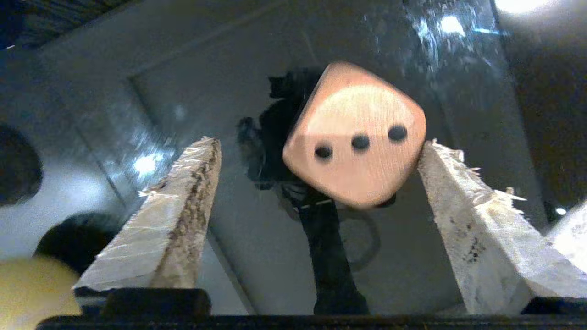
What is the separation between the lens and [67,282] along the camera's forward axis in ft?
0.532
